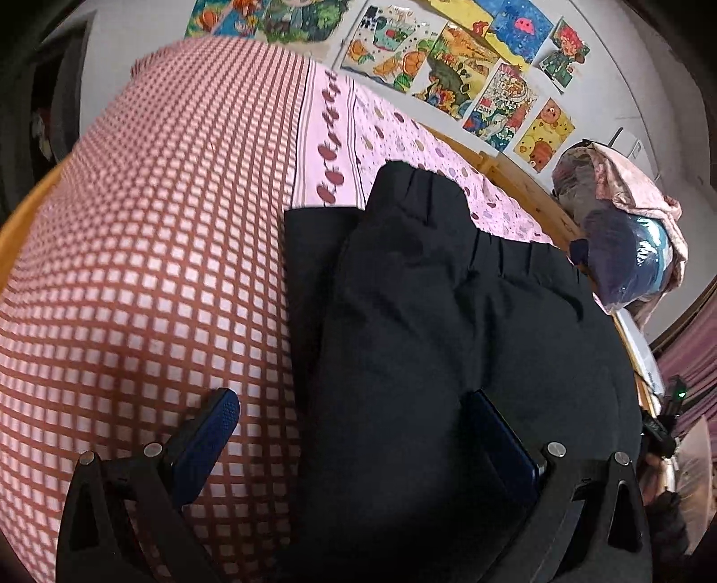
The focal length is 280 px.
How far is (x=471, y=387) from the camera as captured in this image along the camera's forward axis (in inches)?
4.28

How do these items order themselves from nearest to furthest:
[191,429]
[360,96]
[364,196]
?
[191,429] < [364,196] < [360,96]

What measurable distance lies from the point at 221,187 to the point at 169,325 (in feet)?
0.278

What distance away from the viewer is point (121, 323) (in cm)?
7.7

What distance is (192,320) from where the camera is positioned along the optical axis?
97 millimetres

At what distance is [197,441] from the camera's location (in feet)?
0.227

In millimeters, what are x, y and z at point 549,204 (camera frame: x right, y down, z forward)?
(657, -363, 708)

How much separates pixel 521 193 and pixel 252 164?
98.4 cm

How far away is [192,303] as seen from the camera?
99mm

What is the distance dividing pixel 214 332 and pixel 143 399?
41mm

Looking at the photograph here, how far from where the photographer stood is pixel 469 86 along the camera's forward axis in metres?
0.684

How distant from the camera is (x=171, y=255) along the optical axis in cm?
10.0

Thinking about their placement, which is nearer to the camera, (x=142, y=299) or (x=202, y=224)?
(x=142, y=299)

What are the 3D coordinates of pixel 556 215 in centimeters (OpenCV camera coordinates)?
(65.6, -31.2, 68.0)

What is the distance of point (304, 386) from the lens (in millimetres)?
123

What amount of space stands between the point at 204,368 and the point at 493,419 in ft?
0.365

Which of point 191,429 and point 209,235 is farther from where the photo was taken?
point 209,235

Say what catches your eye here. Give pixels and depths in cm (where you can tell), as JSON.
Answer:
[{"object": "red-checked sheet", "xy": [157, 246], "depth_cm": 9.7}, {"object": "stand", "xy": [658, 426]}]
